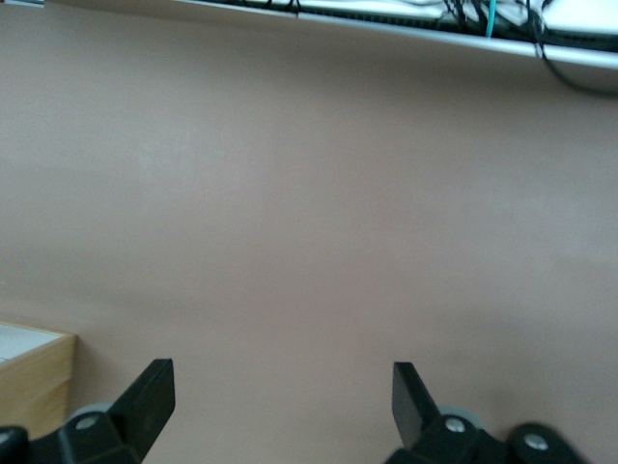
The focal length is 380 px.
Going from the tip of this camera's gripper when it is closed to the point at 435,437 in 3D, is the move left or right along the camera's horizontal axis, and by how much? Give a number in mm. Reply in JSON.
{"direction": "right", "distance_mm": 44}

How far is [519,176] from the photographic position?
0.550 m

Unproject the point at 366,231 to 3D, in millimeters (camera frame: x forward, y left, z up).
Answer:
(569, -83, 3)

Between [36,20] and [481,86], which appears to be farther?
[36,20]

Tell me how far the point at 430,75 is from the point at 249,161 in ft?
0.984

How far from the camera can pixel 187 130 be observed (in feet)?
1.907

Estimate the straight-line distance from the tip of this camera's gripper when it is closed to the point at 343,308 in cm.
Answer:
42.0

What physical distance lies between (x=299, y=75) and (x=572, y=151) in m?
0.419

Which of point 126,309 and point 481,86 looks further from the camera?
point 126,309

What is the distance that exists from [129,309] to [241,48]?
0.448 meters

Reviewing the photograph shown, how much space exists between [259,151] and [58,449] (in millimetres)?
511

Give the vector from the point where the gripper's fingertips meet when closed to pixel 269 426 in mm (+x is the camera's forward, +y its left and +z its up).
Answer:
(428, 55, -248)

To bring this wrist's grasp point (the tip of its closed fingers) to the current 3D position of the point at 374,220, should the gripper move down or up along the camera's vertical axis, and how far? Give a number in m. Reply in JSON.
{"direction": "up", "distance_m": 0.079}

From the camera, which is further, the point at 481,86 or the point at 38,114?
the point at 38,114

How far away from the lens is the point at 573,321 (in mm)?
554

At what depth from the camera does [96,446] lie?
96mm

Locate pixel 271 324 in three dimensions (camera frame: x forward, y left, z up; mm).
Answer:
(584, 62, -142)

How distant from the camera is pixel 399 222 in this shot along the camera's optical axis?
0.565 metres

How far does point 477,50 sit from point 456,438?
1.939 ft

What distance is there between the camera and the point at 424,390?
0.123 metres

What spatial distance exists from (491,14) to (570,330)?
48.0cm

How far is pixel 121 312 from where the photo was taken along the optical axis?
0.602 meters

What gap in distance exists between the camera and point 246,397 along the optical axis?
23.31 inches

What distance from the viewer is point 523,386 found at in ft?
1.844

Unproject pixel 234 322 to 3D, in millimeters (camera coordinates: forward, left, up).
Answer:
(589, 122, -140)
